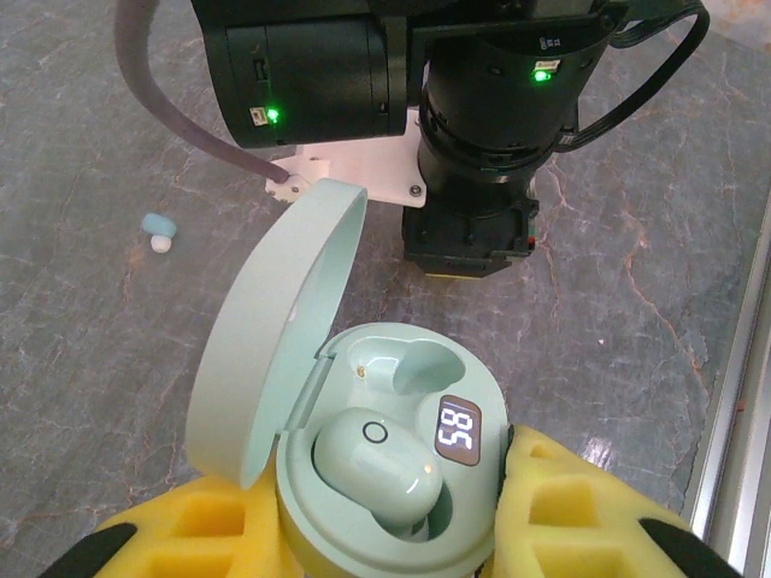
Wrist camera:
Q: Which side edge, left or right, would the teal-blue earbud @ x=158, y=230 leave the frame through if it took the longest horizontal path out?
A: right
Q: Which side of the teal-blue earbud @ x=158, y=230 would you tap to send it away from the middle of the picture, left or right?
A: right
